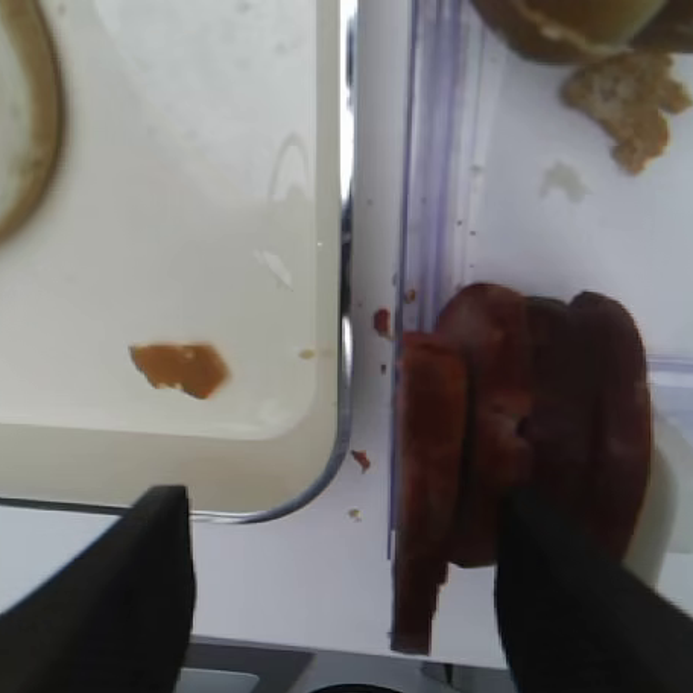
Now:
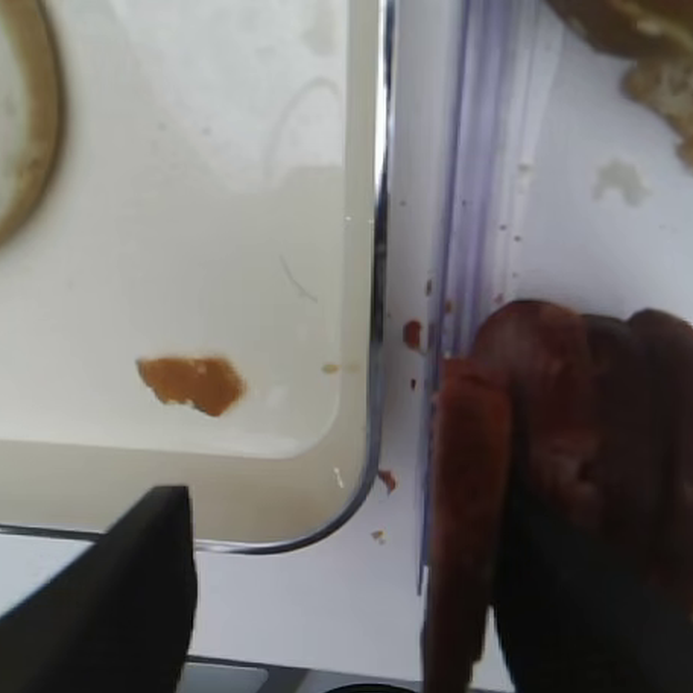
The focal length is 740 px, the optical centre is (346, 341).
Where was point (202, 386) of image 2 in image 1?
[190, 371]
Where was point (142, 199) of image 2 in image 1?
[133, 198]
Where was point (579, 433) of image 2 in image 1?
[516, 392]
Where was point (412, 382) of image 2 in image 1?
[382, 367]
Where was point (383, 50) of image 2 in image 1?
[349, 63]
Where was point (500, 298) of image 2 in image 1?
[459, 286]
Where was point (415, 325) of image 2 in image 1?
[384, 313]
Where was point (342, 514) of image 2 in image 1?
[318, 484]
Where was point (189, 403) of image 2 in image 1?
[178, 387]
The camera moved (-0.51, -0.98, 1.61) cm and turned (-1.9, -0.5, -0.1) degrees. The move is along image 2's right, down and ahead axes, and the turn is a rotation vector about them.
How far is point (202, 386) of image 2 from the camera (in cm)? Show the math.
Same point in image 1: (190, 371)
Lens distortion: small
With the camera's turn undone = (190, 371) rotated by (1.9, 0.5, 0.1) degrees = (197, 346)
Disparity in y = 346 − 386 = -40 px
Pixels from centre = 346 − 341 = 5 px
Depth = (focal length × move down − pixels from centre × move ahead) ÷ disparity = (740 × (-0.98) − 5 × 1.61) ÷ (-40) = (-725.2 − 8.05) ÷ (-40) = -733.25 ÷ (-40) = 18.3 cm
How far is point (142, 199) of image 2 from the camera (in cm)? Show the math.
Same point in image 1: (133, 198)
Lens distortion: small
With the camera's turn undone = (133, 198) rotated by (1.9, 0.5, 0.1) degrees = (139, 172)
Disparity in y = 172 − 199 = -27 px
Pixels from centre = 172 − 341 = -169 px
Depth = (focal length × move down − pixels from centre × move ahead) ÷ disparity = (740 × (-0.98) − (-169) × 1.61) ÷ (-27) = (-725.2 − (-272.09)) ÷ (-27) = -453.11 ÷ (-27) = 16.8 cm
